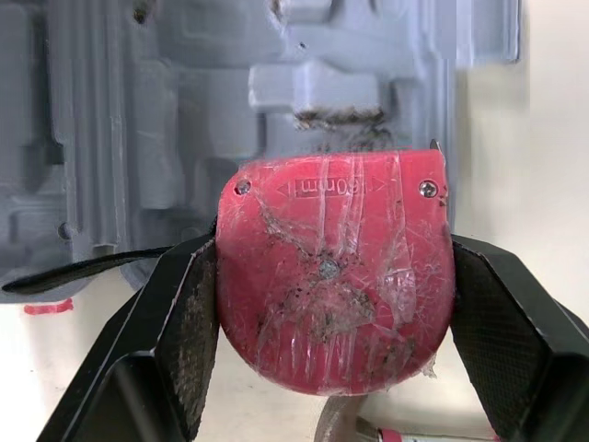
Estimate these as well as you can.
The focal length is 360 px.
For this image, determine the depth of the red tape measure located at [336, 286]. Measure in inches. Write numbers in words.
three inches

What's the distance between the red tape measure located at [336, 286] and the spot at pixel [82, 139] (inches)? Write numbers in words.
four inches

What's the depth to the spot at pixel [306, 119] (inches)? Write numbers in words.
five inches

